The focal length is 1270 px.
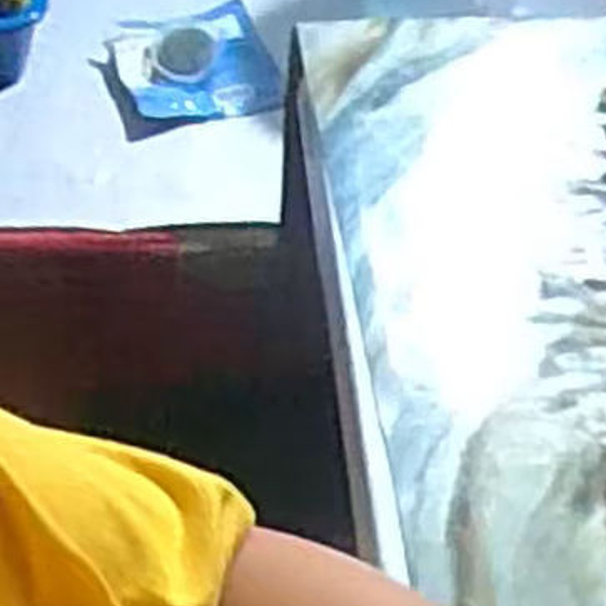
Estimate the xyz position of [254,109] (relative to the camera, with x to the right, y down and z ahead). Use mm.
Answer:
(-40, -160, 1043)

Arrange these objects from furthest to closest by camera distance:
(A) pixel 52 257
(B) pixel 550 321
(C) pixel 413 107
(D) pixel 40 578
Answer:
1. (A) pixel 52 257
2. (C) pixel 413 107
3. (B) pixel 550 321
4. (D) pixel 40 578

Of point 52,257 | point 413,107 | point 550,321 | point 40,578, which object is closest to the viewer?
point 40,578

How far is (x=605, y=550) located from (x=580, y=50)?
1.105 ft

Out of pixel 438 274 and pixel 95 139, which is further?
pixel 95 139

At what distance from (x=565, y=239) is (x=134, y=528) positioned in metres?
0.405

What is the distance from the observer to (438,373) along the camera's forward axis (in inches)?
26.50

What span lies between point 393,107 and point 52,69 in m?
0.412

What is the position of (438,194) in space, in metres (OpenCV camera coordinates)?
(0.078, -0.063, 0.741)

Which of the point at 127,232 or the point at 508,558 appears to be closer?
the point at 508,558

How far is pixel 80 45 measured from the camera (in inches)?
42.57

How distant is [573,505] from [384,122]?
0.262 m

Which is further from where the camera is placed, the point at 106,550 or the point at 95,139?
the point at 95,139

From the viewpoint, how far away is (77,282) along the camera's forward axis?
0.961 m

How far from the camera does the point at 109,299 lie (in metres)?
0.962

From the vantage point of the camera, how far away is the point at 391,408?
0.645 metres

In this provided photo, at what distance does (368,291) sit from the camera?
0.689 m

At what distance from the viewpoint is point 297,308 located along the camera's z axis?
3.134ft

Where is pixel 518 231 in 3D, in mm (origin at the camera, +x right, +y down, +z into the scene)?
(119, -40, 717)

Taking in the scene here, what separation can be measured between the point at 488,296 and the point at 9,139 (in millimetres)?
477

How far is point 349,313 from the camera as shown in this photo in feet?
2.201

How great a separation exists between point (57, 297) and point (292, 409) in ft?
0.649

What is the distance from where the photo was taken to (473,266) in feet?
2.337
